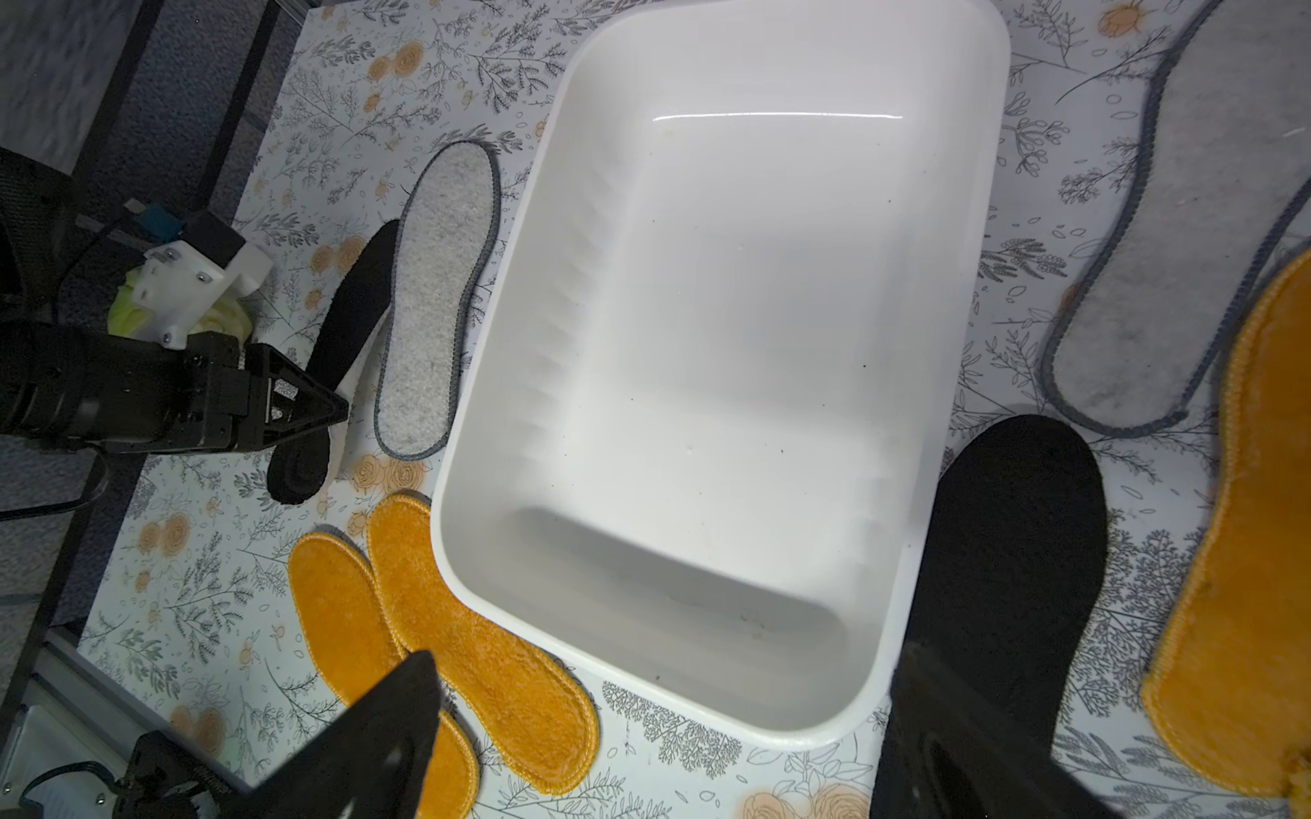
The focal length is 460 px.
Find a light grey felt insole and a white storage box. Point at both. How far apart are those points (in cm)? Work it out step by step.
Light grey felt insole: at (448, 220), depth ≈ 40.8 cm
White storage box: at (689, 476), depth ≈ 28.9 cm
Offset across the image ≈ 28.6 cm
Depth offset = 40.8 - 28.9 = 11.9 cm
Total distance = sqrt(offset across the image^2 + depth offset^2) = sqrt(28.6^2 + 11.9^2) = 31.0 cm
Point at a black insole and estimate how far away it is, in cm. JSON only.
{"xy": [1012, 567], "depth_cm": 22.9}
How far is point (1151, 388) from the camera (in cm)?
22.5
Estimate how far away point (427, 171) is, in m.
0.429
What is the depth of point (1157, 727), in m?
0.201
